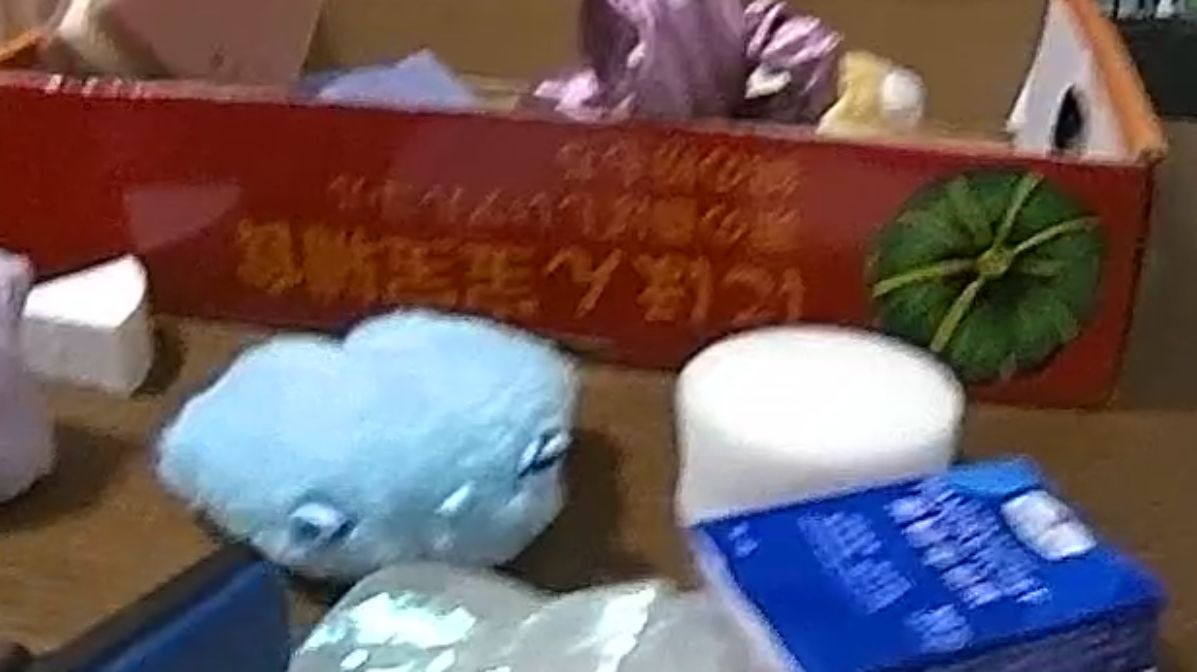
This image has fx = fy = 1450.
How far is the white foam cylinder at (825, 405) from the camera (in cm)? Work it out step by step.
Real size ≈ 6.3 cm
Opposite edges: (677, 439), (952, 377)
Size in the image = √((952 - 677)² + (439 - 377)²) = 282 px
Distance from the camera = focal length · real size / size in the image = 1450 · 6.3 / 282 = 32.4 cm
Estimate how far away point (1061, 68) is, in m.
0.51
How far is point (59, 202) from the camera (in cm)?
38.2
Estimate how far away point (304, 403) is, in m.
0.29
